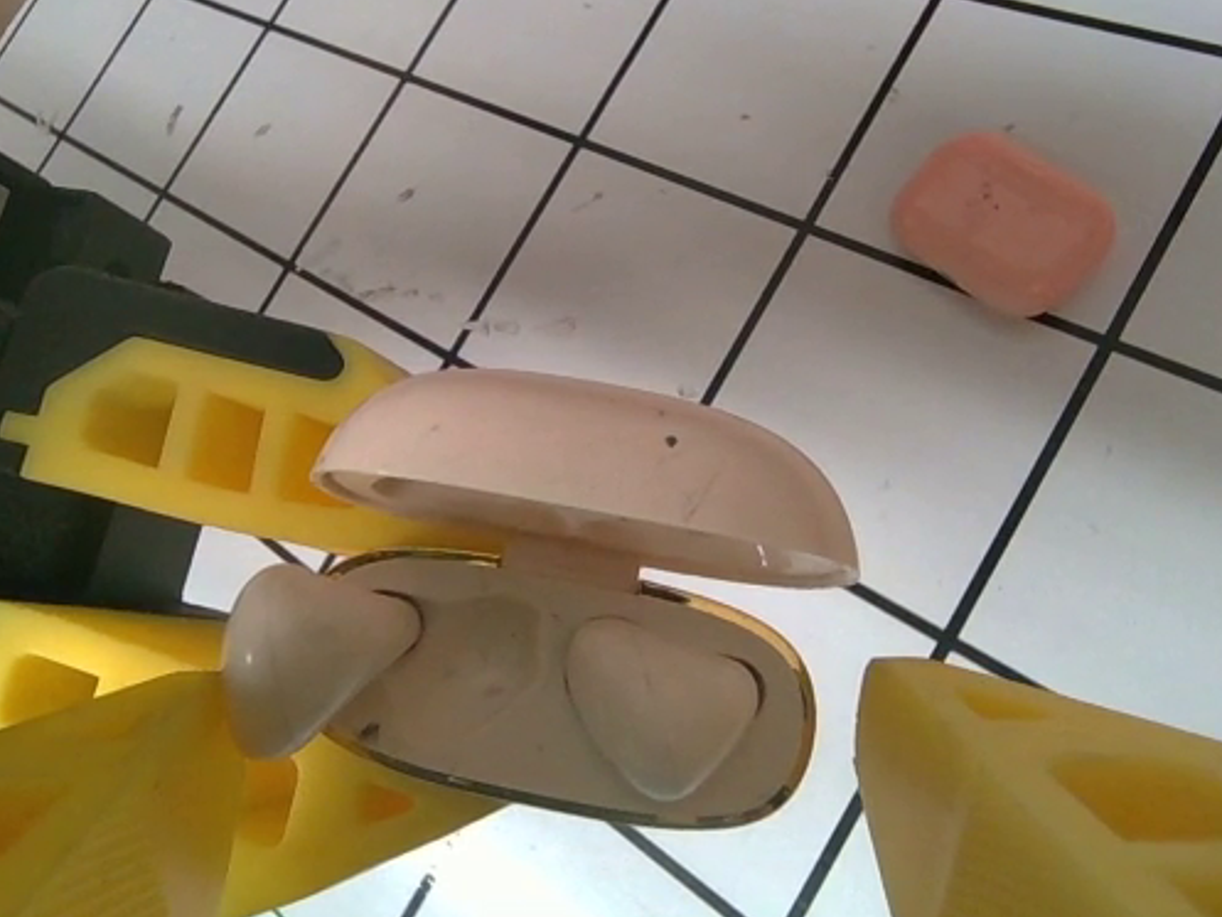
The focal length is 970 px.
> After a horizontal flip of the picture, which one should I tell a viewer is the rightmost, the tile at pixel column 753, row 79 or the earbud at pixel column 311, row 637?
the earbud
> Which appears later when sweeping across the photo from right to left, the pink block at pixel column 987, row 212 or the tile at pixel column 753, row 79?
the tile
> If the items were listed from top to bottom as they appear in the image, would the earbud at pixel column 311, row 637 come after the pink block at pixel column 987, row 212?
yes
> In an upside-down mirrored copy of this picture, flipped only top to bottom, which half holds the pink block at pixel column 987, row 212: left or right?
right
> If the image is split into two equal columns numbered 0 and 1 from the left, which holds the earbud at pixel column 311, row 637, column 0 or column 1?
column 0
